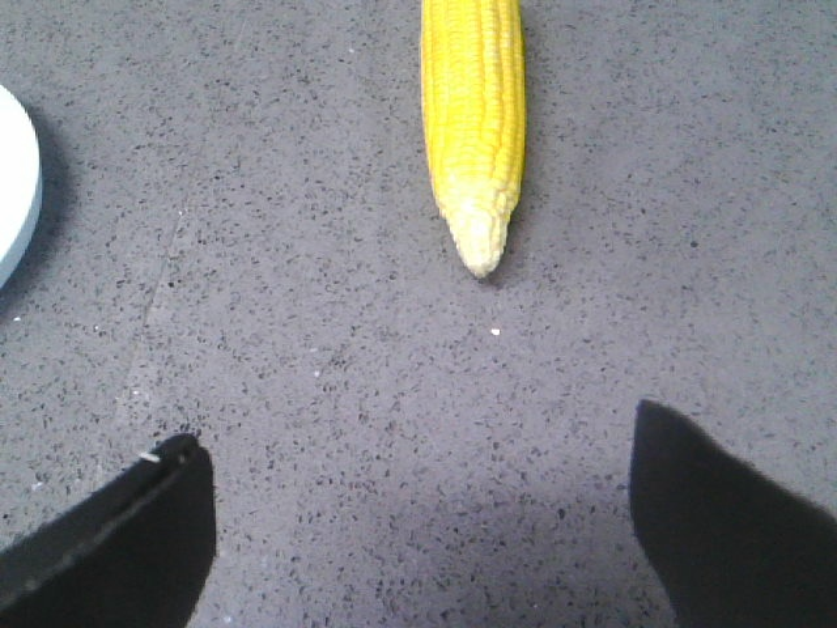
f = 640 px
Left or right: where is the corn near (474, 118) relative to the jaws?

right

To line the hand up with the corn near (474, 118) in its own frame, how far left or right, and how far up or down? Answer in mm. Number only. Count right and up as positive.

21, 46

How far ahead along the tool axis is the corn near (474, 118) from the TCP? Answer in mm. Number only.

189

